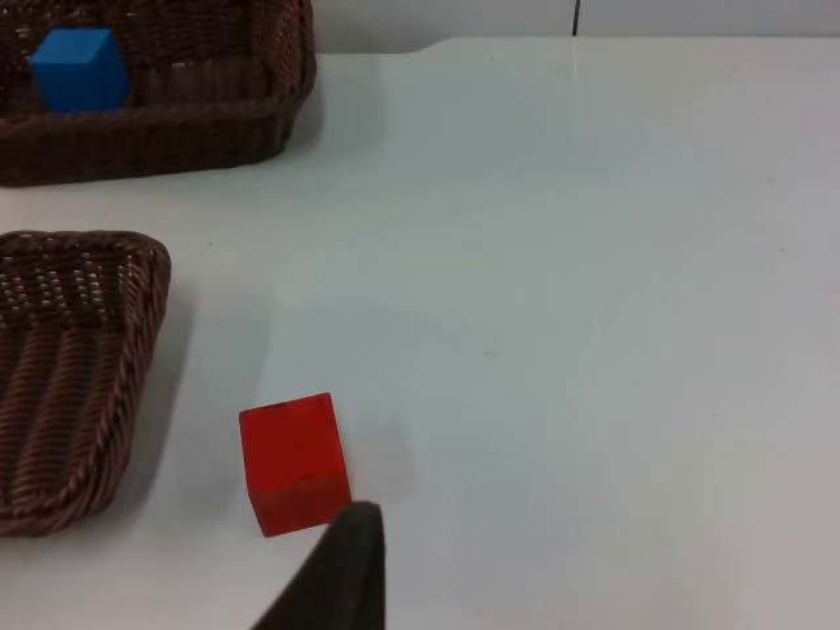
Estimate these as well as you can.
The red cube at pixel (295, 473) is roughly 4.7 centimeters across.
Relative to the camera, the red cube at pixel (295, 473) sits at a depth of 38.9 centimeters.
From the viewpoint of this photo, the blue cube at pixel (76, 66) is 60.2 centimeters away.
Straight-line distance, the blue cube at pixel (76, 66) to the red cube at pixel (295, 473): 39.4 centimeters.
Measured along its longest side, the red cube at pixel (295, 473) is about 6.6 centimeters.
